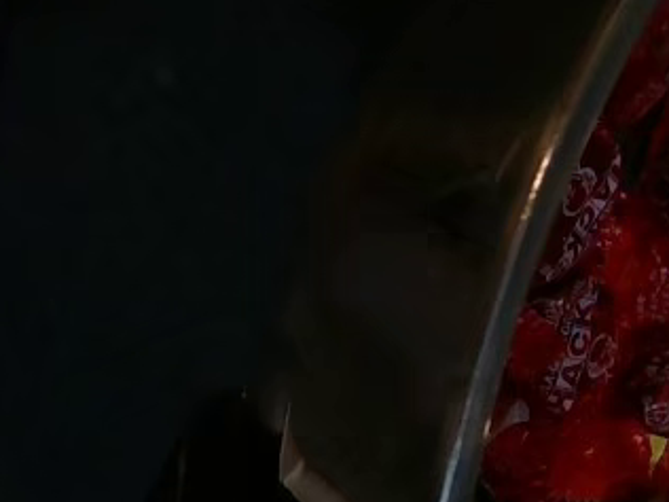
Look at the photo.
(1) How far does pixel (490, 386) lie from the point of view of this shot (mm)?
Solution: Roughly 64 millimeters
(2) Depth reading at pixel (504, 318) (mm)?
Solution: Roughly 63 millimeters
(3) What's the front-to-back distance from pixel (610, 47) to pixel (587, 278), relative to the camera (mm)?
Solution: Roughly 76 millimeters
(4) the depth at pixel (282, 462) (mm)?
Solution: Roughly 78 millimeters
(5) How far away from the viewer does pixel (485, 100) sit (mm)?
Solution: Roughly 70 millimeters
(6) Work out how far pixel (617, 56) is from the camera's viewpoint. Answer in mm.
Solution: Roughly 66 millimeters
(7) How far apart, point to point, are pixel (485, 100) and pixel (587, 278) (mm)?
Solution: Roughly 78 millimeters
